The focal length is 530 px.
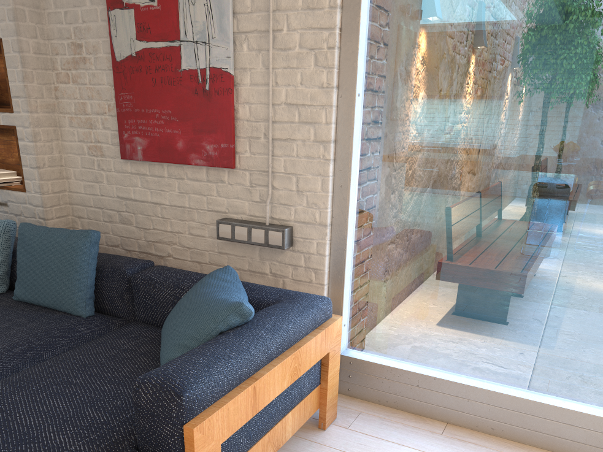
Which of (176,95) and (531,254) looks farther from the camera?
(176,95)

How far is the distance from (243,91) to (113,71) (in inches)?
30.8

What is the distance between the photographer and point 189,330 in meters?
1.95

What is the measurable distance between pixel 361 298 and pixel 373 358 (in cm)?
31

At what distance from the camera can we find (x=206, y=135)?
2753 millimetres

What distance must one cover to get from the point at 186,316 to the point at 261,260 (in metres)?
0.79

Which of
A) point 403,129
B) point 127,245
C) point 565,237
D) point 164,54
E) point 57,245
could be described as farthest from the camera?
point 127,245

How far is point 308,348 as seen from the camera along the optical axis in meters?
2.09

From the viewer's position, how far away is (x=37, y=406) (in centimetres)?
174

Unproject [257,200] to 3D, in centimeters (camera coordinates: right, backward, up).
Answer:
(-22, -272, 12)

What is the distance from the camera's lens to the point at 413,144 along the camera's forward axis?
2415 mm

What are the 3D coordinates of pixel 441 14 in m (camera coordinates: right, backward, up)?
(0.55, -2.29, 0.81)

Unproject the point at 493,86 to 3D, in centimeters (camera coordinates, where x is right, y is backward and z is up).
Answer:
(75, -224, 53)

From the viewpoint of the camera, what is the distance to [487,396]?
2.35 meters

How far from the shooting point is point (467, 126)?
2.30 meters

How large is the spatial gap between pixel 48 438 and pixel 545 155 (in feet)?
6.76

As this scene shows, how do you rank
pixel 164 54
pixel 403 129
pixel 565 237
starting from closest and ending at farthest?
pixel 565 237 → pixel 403 129 → pixel 164 54

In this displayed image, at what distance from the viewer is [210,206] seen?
9.38 feet

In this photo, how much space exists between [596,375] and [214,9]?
91.0 inches

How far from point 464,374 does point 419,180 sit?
0.93 metres

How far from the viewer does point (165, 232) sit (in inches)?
119

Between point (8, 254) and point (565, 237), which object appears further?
point (8, 254)

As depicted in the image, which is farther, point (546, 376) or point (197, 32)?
point (197, 32)
